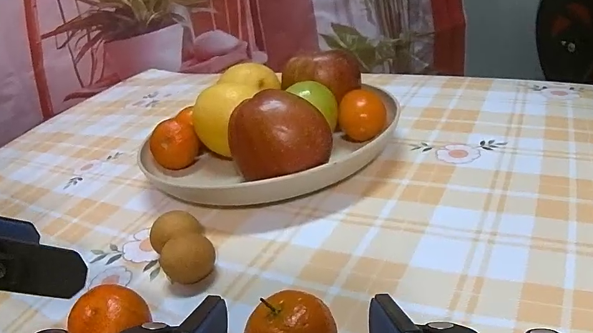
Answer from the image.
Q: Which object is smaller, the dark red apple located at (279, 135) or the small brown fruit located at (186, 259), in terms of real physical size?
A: the small brown fruit
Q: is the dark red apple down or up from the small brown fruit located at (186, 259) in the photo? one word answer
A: up
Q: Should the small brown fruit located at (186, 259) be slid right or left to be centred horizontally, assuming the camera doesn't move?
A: right
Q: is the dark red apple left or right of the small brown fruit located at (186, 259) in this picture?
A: right
